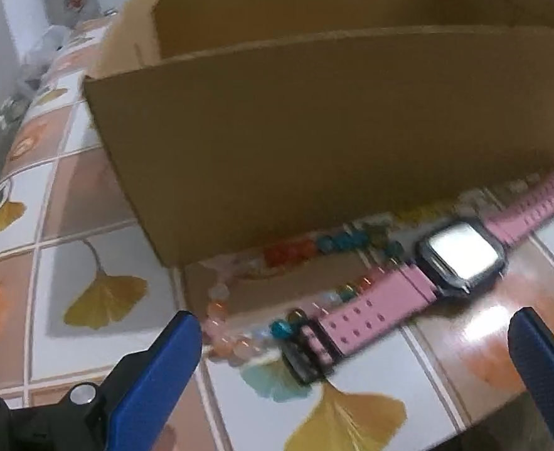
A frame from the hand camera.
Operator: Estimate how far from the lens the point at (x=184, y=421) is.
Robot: It's 6.0 inches away.
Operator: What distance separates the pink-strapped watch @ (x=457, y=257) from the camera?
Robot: About 6.9 inches.
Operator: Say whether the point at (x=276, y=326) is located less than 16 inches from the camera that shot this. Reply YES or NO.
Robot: YES.
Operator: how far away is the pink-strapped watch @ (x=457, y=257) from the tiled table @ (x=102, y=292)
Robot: That's roughly 7.5 inches.
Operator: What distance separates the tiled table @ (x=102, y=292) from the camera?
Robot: Its depth is about 7.9 inches.
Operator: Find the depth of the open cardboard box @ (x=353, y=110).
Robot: About 6.2 inches.
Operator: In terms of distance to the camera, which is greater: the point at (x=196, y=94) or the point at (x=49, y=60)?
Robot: Farther: the point at (x=49, y=60)
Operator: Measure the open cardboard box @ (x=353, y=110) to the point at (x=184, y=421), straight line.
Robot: Best guess: 6.1 inches.
